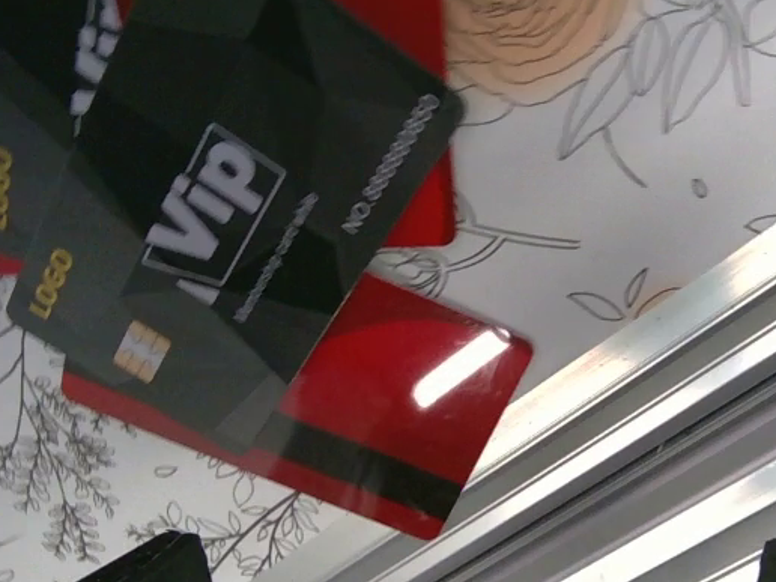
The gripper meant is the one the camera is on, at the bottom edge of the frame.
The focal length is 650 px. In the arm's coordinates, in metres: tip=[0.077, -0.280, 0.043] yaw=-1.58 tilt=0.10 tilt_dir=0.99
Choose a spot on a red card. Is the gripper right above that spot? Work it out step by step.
Red card: pixel (372, 439)
Spot straight below the gripper: (503, 432)
Error right in the picture ≈ -0.027 m
Error up in the picture ≈ -0.002 m
Picture right, in the arm's axes = (cos(yaw), sin(yaw)) = (cos(-1.58), sin(-1.58)) = (-0.009, -1.000)
Picture up, in the arm's axes = (-sin(yaw), cos(yaw)) = (1.000, -0.009)
Move = error right × picture right + error up × picture up = -0.027 × (-0.009, -1.000) + (-0.002) × (1.000, -0.009) = (-0.002, 0.027) m
Target = tip + move = (0.077, -0.280) + (-0.002, 0.027) = (0.075, -0.253) m
Distance to move = √((-0.002)² + 0.027²) = 0.027 m
Lined up (within 0.02 m)? 0.027 ≥ 0.02, so no
